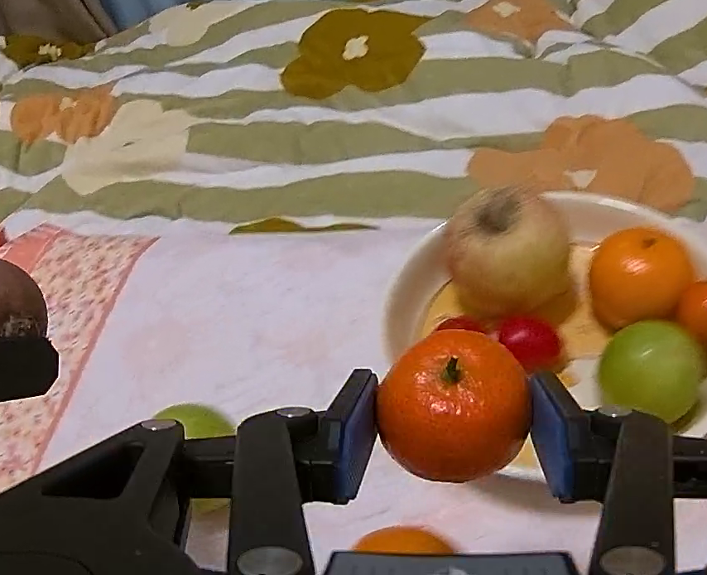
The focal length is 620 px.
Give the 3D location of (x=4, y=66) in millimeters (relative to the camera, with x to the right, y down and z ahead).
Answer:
(-843, -489, 1220)

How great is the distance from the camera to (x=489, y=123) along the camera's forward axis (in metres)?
0.809

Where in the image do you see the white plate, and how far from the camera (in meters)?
(407,276), 0.354 meters

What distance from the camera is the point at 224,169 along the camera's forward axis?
87.2cm

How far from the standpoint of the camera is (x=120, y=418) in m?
0.354

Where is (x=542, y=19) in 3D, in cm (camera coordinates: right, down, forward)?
(34.7, -50.6, 104.7)

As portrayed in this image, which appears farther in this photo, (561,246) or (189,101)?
(189,101)

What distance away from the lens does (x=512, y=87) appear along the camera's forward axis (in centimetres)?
82.2

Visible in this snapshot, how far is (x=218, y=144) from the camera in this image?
2.920 ft

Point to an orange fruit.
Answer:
[403, 543]

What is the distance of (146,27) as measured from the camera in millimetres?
1333

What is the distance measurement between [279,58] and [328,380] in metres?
0.841

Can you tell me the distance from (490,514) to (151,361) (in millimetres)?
230

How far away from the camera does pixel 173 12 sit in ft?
4.249

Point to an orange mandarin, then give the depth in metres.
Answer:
(453,404), 0.125 metres

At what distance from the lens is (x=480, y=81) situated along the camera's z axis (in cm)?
83.7

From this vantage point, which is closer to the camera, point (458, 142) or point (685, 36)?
point (458, 142)

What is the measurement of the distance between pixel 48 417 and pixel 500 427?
33.7cm

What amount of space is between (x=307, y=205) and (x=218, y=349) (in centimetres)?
42.2

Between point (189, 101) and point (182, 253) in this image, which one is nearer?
point (182, 253)
